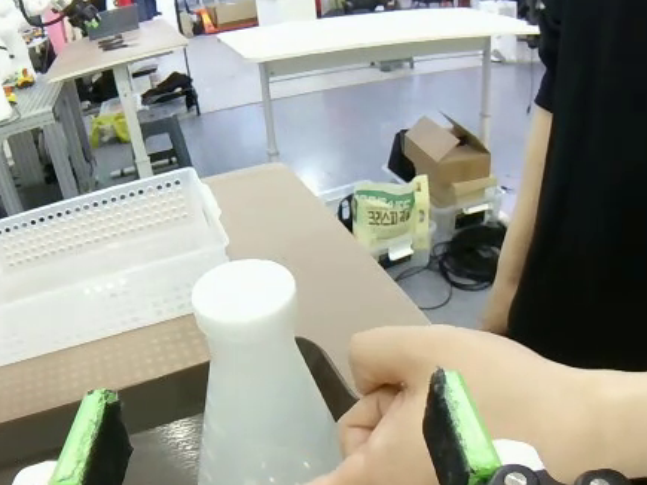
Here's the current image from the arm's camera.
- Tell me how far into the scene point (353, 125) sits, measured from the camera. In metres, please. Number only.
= 3.374
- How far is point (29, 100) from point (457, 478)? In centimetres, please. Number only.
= 243.2
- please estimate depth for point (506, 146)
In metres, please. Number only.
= 3.007
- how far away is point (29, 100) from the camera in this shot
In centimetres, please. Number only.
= 204.4
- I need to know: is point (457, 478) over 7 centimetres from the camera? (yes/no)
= Yes
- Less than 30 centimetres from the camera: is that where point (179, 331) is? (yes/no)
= No
